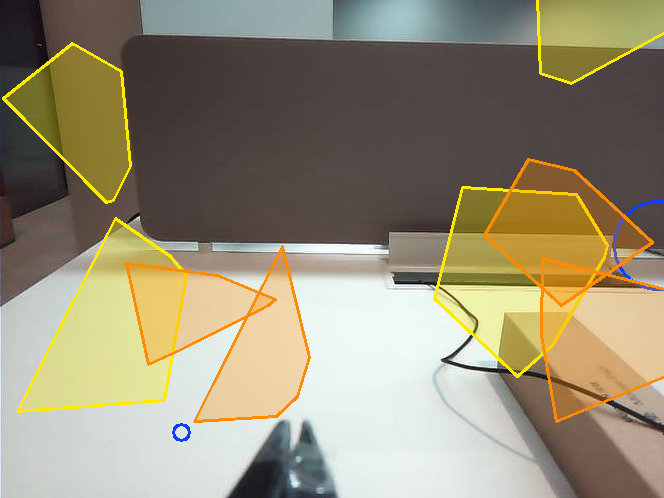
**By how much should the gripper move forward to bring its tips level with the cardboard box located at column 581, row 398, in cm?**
17.9

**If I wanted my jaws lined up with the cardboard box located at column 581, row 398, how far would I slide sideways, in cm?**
right: 17.8

